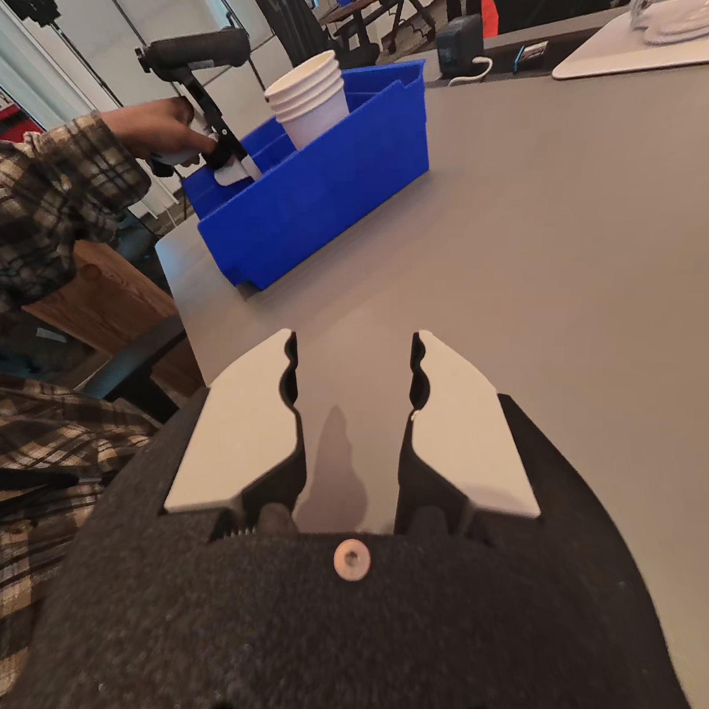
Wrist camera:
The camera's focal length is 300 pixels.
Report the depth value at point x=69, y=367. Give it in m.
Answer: 2.377 metres
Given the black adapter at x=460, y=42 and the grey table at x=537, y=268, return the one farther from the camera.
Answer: the black adapter
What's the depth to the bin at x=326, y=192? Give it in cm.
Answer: 32.4 centimetres
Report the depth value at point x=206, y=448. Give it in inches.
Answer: 2.8 inches
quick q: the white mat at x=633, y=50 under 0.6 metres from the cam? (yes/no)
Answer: yes
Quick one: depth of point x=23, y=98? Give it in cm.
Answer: 303.1 centimetres
